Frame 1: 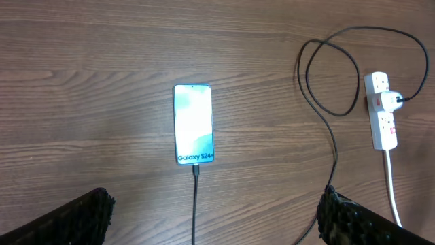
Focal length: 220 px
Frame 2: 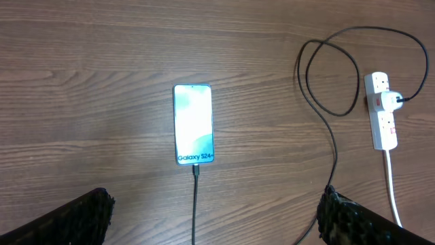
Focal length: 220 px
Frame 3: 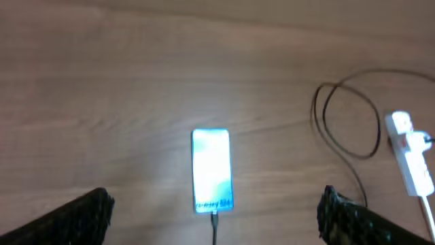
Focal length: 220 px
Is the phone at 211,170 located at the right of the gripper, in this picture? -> No
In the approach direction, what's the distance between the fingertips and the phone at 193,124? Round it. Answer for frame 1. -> About 33 cm
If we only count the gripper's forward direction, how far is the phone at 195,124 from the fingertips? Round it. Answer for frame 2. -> About 33 cm
